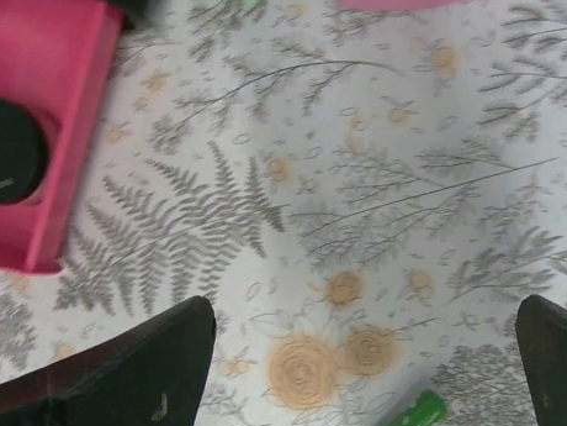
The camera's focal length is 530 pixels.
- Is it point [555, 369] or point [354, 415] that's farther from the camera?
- Point [354, 415]
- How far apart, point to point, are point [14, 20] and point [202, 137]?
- ~0.139 meters
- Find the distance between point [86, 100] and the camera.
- ~0.325 meters
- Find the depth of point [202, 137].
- ~0.341 meters
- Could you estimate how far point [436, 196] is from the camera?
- ~0.301 meters
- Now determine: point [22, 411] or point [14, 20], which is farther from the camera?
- Point [14, 20]
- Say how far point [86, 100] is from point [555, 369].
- ~0.291 meters
